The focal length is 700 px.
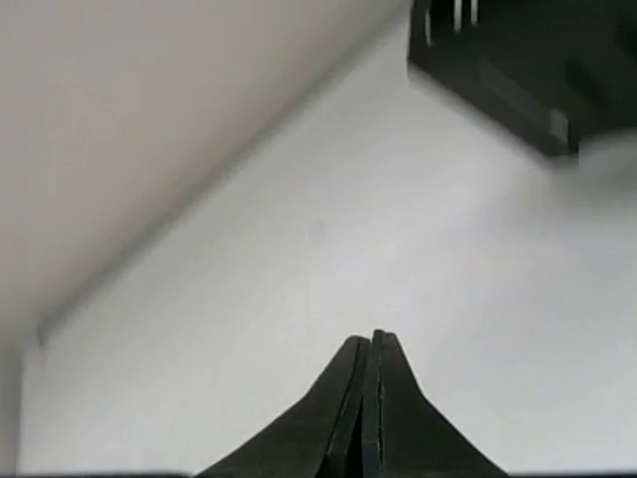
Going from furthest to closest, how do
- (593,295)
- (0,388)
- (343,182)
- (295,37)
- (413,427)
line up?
(0,388)
(295,37)
(343,182)
(593,295)
(413,427)

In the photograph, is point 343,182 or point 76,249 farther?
point 76,249

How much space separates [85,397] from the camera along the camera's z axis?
0.741 meters

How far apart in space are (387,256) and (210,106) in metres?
0.237

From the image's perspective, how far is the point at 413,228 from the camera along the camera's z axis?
0.459 meters

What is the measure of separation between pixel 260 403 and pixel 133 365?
0.204 meters

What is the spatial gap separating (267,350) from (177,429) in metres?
0.127

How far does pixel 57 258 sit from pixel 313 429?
73.6 cm

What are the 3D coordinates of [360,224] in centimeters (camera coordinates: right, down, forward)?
(3.1, -1.0, 49.9)

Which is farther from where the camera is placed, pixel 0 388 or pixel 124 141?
pixel 0 388

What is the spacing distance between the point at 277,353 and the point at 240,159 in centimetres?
19.7

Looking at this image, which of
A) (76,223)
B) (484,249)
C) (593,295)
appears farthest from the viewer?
(76,223)

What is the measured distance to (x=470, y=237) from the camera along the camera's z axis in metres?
0.422

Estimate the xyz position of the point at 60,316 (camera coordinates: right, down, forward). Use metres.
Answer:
(-0.294, 0.090, 0.837)

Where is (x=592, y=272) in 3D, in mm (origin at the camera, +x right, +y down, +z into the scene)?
(144, 18, 355)

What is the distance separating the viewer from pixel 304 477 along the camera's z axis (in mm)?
76

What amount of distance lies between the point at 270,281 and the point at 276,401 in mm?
96

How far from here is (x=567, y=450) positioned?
340mm

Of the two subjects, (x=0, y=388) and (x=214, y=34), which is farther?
(x=0, y=388)

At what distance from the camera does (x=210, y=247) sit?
0.638 m

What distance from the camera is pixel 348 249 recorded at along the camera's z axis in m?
0.501

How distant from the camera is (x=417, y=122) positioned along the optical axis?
1.584ft

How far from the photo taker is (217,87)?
599 mm
